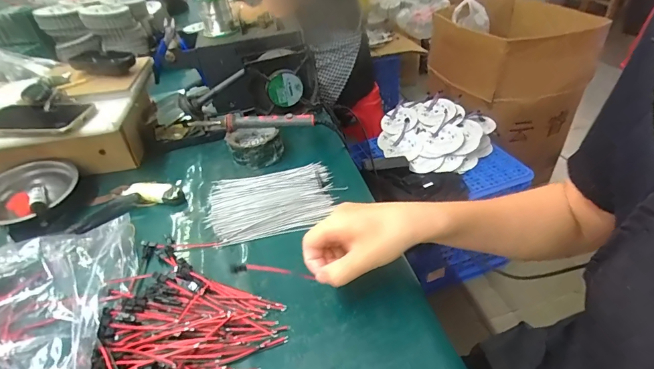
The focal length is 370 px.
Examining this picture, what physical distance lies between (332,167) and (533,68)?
0.933 meters

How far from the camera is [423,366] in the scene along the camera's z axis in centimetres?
30.9

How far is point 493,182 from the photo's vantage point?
3.383ft

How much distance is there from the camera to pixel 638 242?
227 millimetres

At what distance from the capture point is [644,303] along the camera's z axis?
0.743ft

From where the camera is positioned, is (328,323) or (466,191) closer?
(328,323)

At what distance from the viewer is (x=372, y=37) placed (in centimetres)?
204.4

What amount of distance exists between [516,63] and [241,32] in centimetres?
87.8

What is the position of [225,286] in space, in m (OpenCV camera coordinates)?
(-0.106, 0.107, 0.390)

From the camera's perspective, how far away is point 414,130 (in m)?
1.159

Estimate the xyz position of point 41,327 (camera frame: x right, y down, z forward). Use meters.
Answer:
(-0.290, 0.146, 0.379)

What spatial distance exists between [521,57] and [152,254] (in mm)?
1163

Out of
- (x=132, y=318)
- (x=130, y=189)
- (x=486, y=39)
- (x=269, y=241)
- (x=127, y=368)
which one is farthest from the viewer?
(x=486, y=39)

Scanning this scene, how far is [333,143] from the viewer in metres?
0.610

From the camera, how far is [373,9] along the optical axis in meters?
2.305

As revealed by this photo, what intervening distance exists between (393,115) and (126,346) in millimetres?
1055

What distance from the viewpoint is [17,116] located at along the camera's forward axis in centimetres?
53.9

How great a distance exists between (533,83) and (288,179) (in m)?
1.006

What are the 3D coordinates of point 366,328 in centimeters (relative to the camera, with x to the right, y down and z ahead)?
(3.7, 13.4, 34.5)

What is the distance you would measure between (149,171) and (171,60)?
0.195 metres

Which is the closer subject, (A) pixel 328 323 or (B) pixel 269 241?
(A) pixel 328 323

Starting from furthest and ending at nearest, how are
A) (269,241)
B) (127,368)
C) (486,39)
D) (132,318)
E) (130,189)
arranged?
(486,39) > (130,189) > (269,241) > (132,318) > (127,368)
